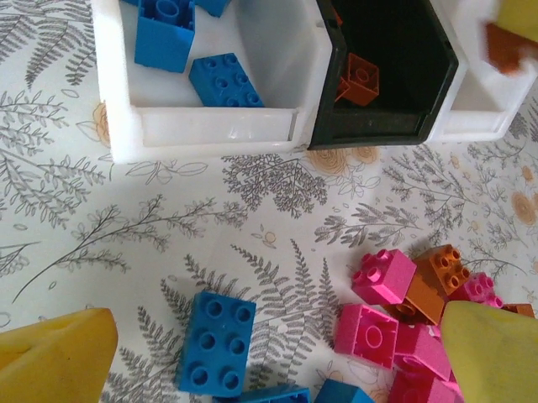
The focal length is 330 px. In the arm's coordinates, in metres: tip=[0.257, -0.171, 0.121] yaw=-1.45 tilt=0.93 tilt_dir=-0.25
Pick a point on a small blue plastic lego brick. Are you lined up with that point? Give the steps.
Small blue plastic lego brick: at (212, 365)
Where the gripper would land if lowered straight down: (203, 329)
Error right in the image: about 0.005 m
Error up in the image: about -0.017 m
Image right, in the arm's axes = (cos(yaw), sin(yaw)) = (cos(-1.45), sin(-1.45)) = (0.121, -0.993)
Image up, in the arm's axes = (-sin(yaw), cos(yaw)) = (0.993, 0.121)
Move = error right * image right + error up * image up = 0.005 * (0.121, -0.993) + (-0.017) * (0.993, 0.121) = (-0.016, -0.007) m
Target = tip + move = (0.257, -0.171) + (-0.016, -0.007) = (0.241, -0.178) m
Distance to move = sqrt((-0.016)^2 + (-0.007)^2) = 0.017 m
Lined up (within 0.02 m)? 0.017 < 0.02, so yes
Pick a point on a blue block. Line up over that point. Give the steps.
Blue block: at (165, 31)
Where the gripper would land if lowered straight down: (203, 329)
Error right in the image: about -0.042 m
Error up in the image: about 0.162 m
Image right, in the arm's axes = (cos(yaw), sin(yaw)) = (cos(-1.45), sin(-1.45)) = (0.121, -0.993)
Image up, in the arm's axes = (-sin(yaw), cos(yaw)) = (0.993, 0.121)
Move = error right * image right + error up * image up = -0.042 * (0.121, -0.993) + 0.162 * (0.993, 0.121) = (0.156, 0.061) m
Target = tip + move = (0.257, -0.171) + (0.156, 0.061) = (0.413, -0.110) m
Distance to move = sqrt(0.156^2 + 0.061^2) = 0.168 m
Already lined up (within 0.02 m)? 0.168 >= 0.02, so no
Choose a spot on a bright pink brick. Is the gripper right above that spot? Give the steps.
Bright pink brick: at (382, 281)
Where the gripper would land if lowered straight down: (203, 329)
Error right in the image: about 0.110 m
Error up in the image: about 0.029 m
Image right, in the arm's axes = (cos(yaw), sin(yaw)) = (cos(-1.45), sin(-1.45)) = (0.121, -0.993)
Image up, in the arm's axes = (-sin(yaw), cos(yaw)) = (0.993, 0.121)
Move = error right * image right + error up * image up = 0.110 * (0.121, -0.993) + 0.029 * (0.993, 0.121) = (0.042, -0.106) m
Target = tip + move = (0.257, -0.171) + (0.042, -0.106) = (0.299, -0.277) m
Distance to move = sqrt(0.042^2 + (-0.106)^2) = 0.114 m
Lined up (within 0.02 m)? 0.114 >= 0.02, so no
